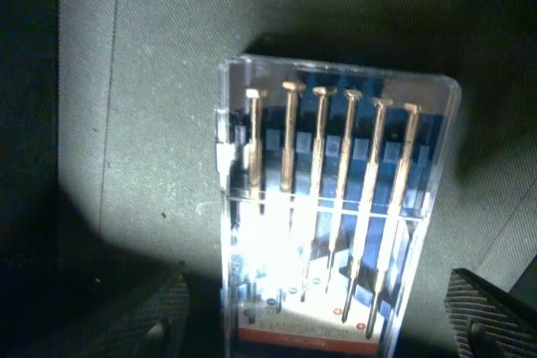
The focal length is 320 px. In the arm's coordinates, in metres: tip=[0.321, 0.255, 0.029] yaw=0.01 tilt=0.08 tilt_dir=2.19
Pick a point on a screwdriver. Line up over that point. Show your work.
Screwdriver: pixel (414, 108)
Going straight down, the gripper lands at: (319, 239)
Offset right in the image: about 0.030 m
Offset up in the image: about 0.050 m
Image right, in the arm's axes = (cos(yaw), sin(yaw)) = (cos(0.01), sin(0.01)) = (1.000, 0.010)
Image up, in the arm's axes = (-sin(yaw), cos(yaw)) = (-0.010, 1.000)
Move = offset right * image right + offset up * image up = 0.030 * (1.000, 0.010) + 0.050 * (-0.010, 1.000) = (0.029, 0.050) m
Goal = tip + move = (0.321, 0.255) + (0.029, 0.050) = (0.350, 0.305) m
Length of the move = sqrt(0.029^2 + 0.050^2) = 0.058 m
Lined up to begin with (within 0.02 m)? 0.058 >= 0.02, so no
